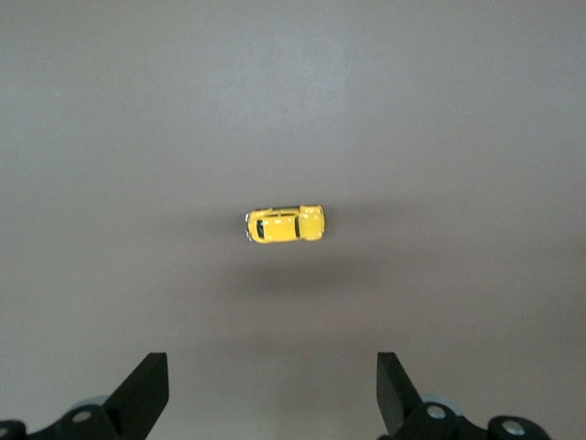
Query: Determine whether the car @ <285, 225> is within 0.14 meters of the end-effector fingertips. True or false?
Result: False
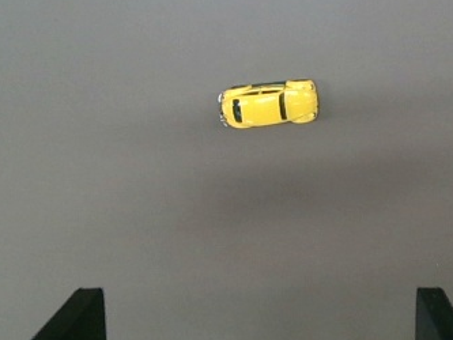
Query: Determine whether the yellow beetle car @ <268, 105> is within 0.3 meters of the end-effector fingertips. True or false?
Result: False
